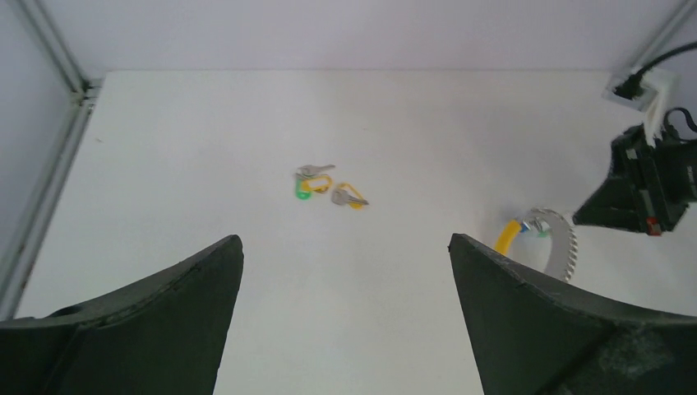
Prompt: Compute the depth of pixel column 574, row 304 in camera coordinates.
Response: 7.6 cm

Prompt: Compute the depth of pixel column 522, row 79 in camera coordinates.
Response: 77.4 cm

Prompt: Compute the depth of pixel column 159, row 280 in camera coordinates.
Response: 9.4 cm

Prompt: Compute the depth of pixel column 395, row 193 in camera coordinates.
Response: 54.3 cm

Prompt: Compute the depth of pixel column 585, row 98 in camera coordinates.
Response: 75.8 cm

Prompt: Compute the depth of pixel column 155, row 269 in camera coordinates.
Response: 43.0 cm

